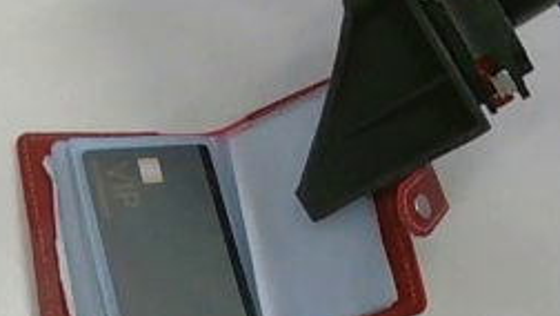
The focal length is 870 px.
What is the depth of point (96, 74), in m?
0.370
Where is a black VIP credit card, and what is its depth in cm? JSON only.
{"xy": [185, 297], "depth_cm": 33.8}
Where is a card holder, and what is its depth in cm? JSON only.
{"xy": [136, 259], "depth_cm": 33.4}
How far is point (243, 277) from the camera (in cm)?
35.4
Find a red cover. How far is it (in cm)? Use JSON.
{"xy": [412, 208], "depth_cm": 35.4}
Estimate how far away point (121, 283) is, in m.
0.328
